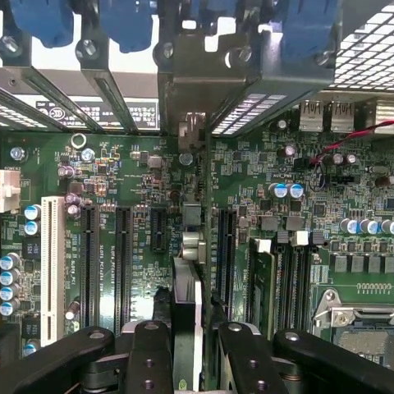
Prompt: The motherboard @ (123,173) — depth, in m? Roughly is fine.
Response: Its depth is about 0.19 m.

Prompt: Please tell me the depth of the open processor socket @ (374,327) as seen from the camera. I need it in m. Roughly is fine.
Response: 0.21 m, roughly.

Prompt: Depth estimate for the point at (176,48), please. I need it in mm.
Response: It's roughly 86 mm from the lens.

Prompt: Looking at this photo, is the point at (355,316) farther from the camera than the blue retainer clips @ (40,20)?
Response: yes

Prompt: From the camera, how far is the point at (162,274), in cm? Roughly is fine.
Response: It's about 20 cm away.

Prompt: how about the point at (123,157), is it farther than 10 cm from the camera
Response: yes

